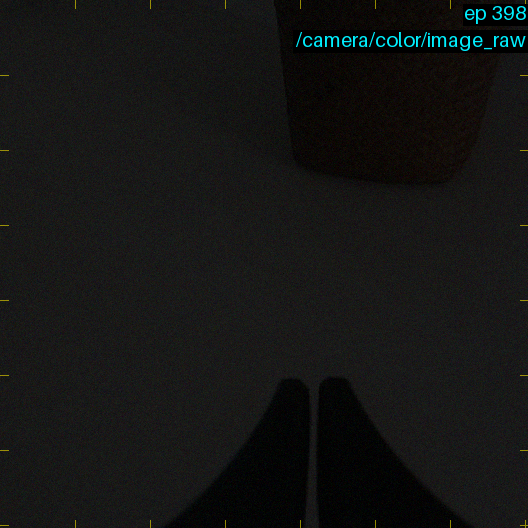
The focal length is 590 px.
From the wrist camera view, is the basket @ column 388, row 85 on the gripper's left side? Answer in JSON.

{"estimate": false}

